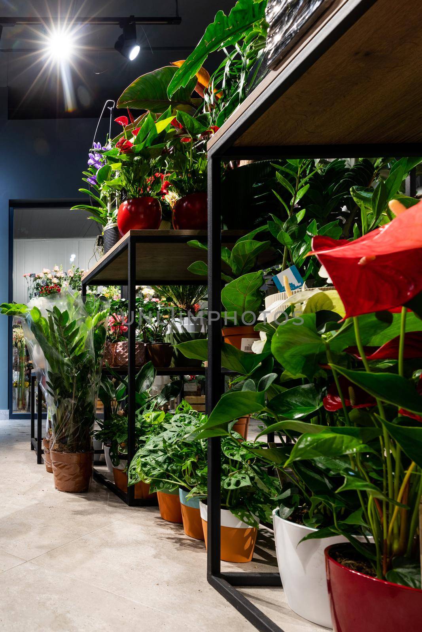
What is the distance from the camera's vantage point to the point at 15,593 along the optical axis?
44.4 inches

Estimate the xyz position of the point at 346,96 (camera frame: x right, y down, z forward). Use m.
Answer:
(0.24, -0.39, 0.88)

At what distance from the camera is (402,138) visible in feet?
3.60

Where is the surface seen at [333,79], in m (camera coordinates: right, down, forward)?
(0.20, -0.39, 0.82)

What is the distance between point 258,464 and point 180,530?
1.26 feet

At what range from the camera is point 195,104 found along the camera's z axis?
2045mm

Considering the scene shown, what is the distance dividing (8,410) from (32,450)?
220 cm

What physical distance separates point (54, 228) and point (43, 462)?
3526 millimetres

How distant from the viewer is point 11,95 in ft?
17.5

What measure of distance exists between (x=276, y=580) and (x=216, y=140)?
1.04 meters

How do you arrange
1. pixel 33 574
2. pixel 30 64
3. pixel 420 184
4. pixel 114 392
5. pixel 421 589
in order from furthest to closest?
pixel 30 64 > pixel 114 392 > pixel 420 184 > pixel 33 574 > pixel 421 589

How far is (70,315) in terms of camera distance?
208 centimetres

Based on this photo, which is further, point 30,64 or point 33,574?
point 30,64

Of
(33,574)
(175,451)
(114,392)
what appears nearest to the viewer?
(33,574)

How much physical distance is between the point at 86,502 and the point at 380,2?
185 centimetres

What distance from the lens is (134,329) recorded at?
1.92 meters

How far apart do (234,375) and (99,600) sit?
0.63 m

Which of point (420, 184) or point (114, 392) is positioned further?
point (114, 392)

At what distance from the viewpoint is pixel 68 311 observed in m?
2.09

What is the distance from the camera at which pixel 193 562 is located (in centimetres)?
132

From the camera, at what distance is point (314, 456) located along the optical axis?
1.90ft

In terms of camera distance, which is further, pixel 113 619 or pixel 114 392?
pixel 114 392

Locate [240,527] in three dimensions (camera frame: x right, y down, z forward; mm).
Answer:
(75, 544, 1270)
